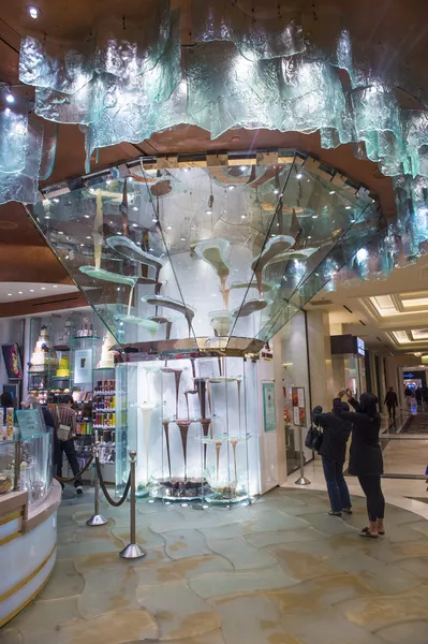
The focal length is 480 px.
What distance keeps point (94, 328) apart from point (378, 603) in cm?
717

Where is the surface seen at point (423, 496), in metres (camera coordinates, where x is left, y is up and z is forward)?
(-3.01, -2.51, 6.87)

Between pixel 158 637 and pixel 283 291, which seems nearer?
pixel 158 637

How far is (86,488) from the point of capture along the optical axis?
8.02m

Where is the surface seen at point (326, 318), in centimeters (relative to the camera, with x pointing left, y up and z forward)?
(-275, 9, 1163)

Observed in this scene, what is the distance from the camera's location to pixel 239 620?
326cm

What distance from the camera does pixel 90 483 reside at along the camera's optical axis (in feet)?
27.5

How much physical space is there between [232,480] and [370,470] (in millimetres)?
2535

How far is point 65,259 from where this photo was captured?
18.5ft

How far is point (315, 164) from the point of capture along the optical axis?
4.02 metres

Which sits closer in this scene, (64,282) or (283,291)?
(283,291)

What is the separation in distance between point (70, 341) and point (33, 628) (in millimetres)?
6847

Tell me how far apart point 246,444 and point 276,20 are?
18.4ft

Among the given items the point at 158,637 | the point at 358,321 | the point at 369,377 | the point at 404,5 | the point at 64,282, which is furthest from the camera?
the point at 369,377

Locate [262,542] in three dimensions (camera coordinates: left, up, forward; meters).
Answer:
(-0.50, -2.28, 4.93)

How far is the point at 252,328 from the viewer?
677 cm

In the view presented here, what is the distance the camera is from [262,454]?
23.4 ft

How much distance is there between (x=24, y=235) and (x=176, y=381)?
306 cm

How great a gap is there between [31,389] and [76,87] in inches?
344

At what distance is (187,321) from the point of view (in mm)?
6512

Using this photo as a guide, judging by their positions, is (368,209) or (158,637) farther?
(368,209)

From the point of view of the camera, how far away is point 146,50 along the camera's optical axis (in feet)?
8.22

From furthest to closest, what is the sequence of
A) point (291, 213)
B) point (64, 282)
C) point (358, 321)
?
point (358, 321) > point (64, 282) > point (291, 213)
